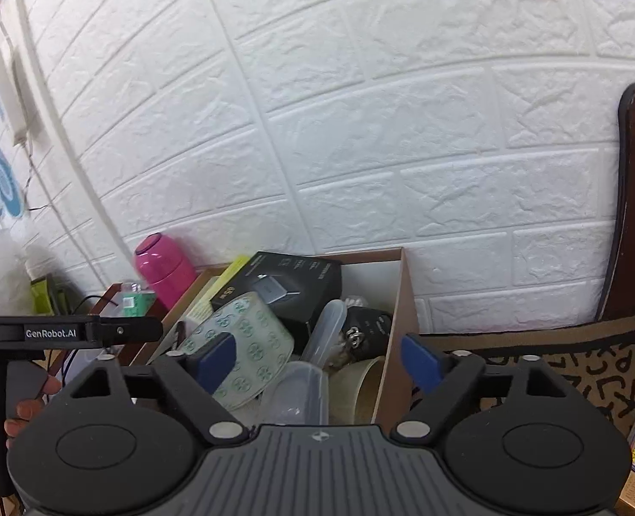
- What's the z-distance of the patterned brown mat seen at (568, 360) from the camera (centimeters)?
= 23.3
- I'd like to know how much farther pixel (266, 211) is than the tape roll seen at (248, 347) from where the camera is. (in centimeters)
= 13.1
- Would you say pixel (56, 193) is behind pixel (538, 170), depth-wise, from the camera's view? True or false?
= true
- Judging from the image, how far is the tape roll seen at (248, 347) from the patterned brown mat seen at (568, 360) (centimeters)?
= 29.9
